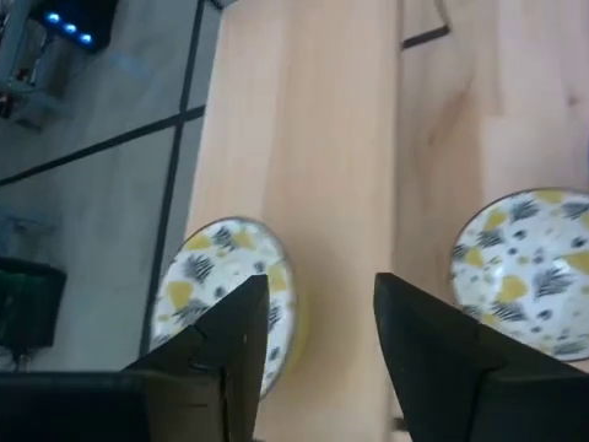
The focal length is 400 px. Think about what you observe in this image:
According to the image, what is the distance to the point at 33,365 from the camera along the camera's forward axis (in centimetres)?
257.9

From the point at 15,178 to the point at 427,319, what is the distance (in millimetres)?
4618

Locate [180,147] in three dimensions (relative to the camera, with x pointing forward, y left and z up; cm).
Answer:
(221.9, 63.7, 40.8)

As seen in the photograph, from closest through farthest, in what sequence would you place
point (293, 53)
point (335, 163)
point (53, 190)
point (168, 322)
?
point (168, 322), point (335, 163), point (293, 53), point (53, 190)

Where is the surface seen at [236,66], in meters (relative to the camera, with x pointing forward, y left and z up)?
(0.400, 0.059, 0.155)

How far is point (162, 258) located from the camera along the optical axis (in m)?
2.047

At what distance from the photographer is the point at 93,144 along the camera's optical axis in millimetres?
2939

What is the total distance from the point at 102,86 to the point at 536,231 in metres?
3.486

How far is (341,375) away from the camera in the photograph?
0.244 meters

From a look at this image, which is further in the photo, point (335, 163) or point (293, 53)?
point (293, 53)

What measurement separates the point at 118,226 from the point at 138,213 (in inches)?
7.92

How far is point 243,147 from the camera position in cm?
36.0

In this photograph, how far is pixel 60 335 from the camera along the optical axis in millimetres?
2488

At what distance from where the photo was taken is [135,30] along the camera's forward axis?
3.086 metres

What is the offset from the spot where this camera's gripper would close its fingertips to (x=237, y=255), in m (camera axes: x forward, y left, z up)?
(0.152, 0.046, -0.003)

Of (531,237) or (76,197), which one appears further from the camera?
(76,197)

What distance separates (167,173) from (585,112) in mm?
2124

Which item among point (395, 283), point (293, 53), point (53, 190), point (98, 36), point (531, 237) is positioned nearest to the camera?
point (395, 283)

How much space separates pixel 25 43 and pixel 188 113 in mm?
2338

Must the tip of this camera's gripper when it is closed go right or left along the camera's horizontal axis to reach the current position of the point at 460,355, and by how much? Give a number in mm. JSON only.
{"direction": "right", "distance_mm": 19}

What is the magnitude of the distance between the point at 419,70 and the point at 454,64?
0.039 meters

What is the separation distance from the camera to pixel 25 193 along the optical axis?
137.41 inches

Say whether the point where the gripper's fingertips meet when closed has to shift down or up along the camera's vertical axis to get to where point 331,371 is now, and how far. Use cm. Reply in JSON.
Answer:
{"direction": "down", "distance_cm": 7.4}

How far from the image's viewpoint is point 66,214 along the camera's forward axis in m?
2.895

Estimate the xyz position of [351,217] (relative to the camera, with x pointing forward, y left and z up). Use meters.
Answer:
(0.271, -0.039, 0.002)

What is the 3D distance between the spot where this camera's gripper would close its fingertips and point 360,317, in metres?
0.147

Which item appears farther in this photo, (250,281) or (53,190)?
(53,190)
